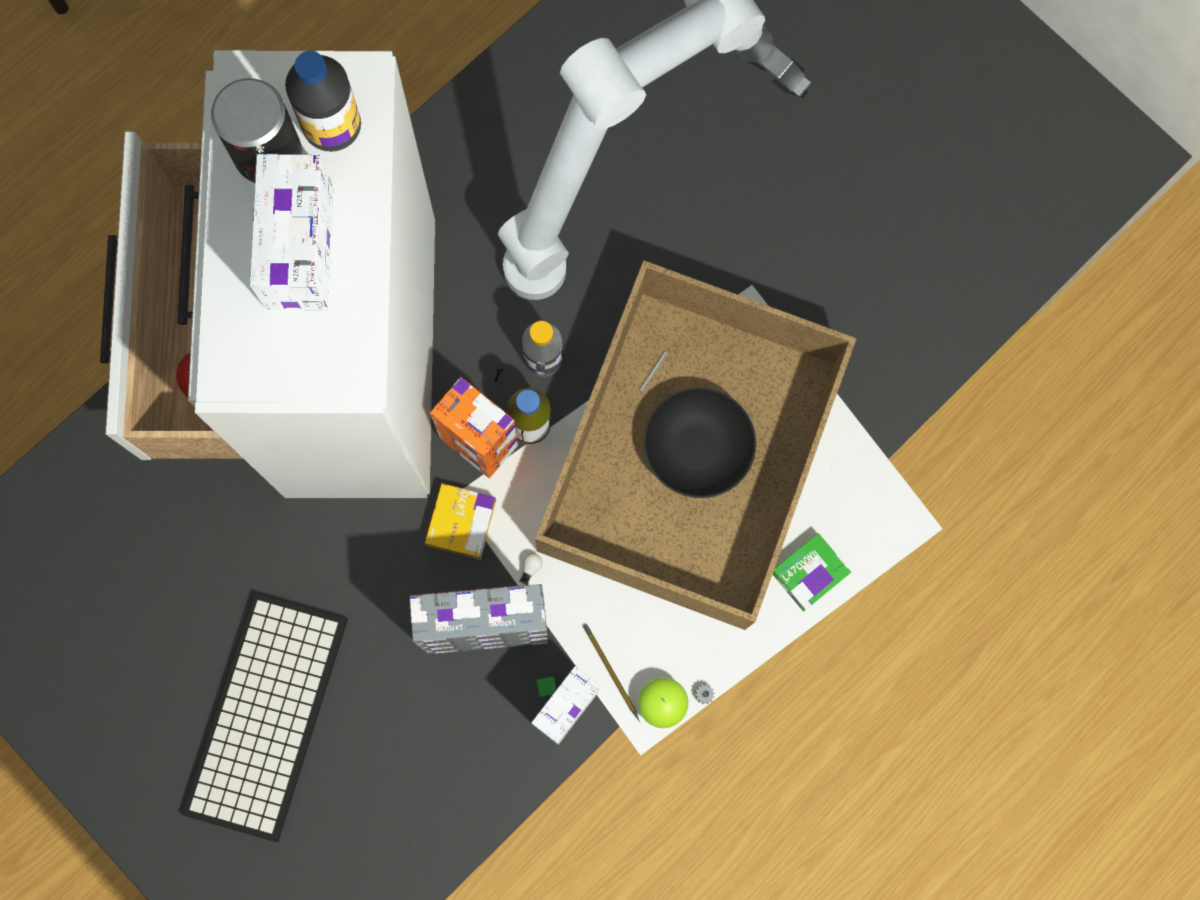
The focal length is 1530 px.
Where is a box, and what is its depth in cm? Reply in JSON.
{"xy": [811, 572], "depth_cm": 204.5}
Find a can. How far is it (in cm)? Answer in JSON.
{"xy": [253, 123], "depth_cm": 152.9}
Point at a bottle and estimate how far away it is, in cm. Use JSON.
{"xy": [542, 349], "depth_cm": 201.5}
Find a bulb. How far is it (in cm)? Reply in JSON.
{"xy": [530, 567], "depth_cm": 204.4}
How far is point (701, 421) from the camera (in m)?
2.11
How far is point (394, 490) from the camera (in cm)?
202.8
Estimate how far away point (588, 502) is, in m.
2.08
